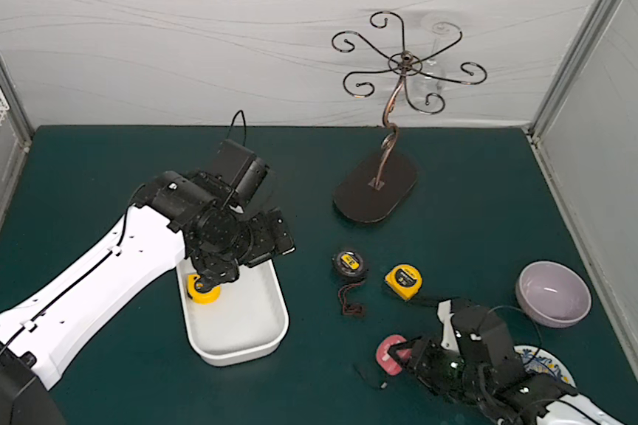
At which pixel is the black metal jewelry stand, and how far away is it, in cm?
(376, 190), 111.0 cm
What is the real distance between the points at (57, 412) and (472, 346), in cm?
49.8
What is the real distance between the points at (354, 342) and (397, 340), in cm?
7.7
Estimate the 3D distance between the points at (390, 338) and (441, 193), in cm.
37.4
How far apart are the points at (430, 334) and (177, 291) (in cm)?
40.5
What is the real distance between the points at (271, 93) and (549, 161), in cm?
66.3
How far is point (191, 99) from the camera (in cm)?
121.0
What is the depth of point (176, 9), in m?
1.048
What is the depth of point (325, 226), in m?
1.098
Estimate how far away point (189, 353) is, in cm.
84.4
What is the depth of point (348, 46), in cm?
90.5
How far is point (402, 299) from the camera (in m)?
0.963
